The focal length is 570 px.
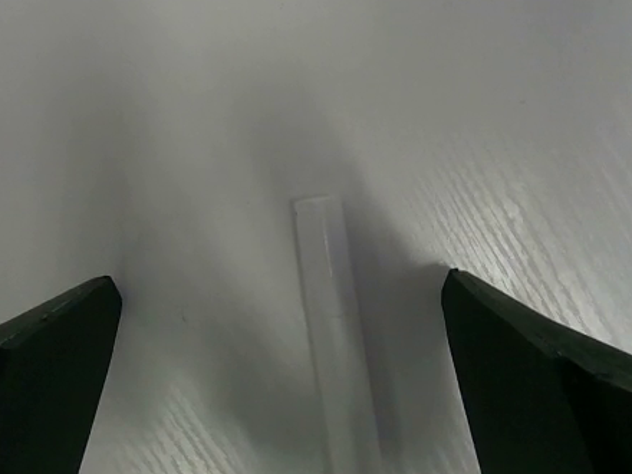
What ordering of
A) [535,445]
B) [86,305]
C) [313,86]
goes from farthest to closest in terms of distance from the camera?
[313,86] → [86,305] → [535,445]

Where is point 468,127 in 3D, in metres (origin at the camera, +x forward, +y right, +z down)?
(0.147, 0.040, -0.029)

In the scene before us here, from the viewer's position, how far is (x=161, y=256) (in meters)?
0.148

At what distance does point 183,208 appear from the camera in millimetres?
147

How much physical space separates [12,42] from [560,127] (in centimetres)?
14.5

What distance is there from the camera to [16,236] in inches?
5.75

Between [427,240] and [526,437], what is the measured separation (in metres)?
0.061

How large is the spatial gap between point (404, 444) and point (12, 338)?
101 millimetres

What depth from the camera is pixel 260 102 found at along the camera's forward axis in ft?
0.477

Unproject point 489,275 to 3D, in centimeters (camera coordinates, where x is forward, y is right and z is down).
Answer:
(15.0, 4.5, 1.0)

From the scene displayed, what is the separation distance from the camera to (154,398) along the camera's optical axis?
0.494 ft

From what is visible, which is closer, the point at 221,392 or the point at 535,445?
the point at 535,445

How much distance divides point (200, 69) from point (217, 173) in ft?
0.089

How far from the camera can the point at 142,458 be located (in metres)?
0.152

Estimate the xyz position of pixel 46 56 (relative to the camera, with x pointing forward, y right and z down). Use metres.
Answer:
(0.143, -0.070, -0.047)

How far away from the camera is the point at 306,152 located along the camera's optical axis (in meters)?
0.147

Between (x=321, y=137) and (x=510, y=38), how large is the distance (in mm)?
56

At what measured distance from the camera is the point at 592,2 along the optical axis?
5.74 inches

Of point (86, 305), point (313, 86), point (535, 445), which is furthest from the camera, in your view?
point (313, 86)

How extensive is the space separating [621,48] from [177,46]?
11.5 cm

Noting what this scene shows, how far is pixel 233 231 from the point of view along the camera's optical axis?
14.8cm

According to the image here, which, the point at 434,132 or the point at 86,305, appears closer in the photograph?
the point at 86,305

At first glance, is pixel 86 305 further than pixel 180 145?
No
